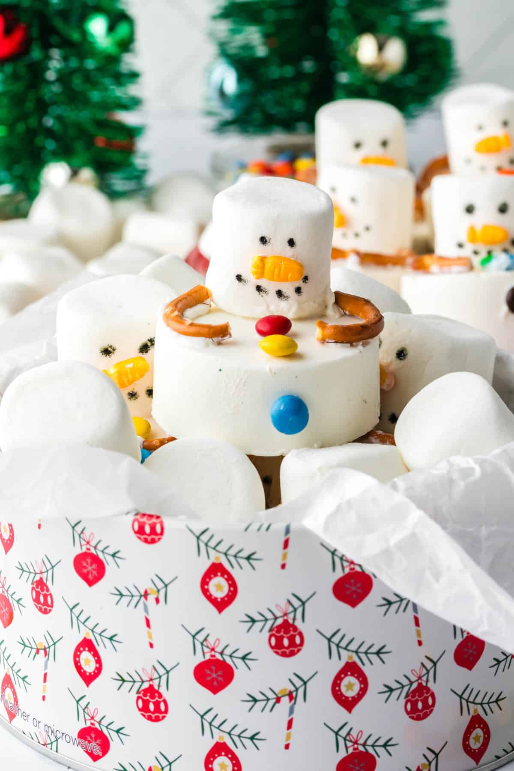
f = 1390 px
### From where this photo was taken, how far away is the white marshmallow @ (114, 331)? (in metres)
About 0.312 metres

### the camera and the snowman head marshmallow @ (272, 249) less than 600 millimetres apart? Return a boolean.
True

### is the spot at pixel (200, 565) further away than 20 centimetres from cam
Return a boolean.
True

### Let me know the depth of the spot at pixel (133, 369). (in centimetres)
About 30.9 centimetres

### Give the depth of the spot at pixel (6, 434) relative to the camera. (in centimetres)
About 27.1 centimetres

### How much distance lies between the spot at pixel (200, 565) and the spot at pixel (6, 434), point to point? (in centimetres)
About 5.0 centimetres

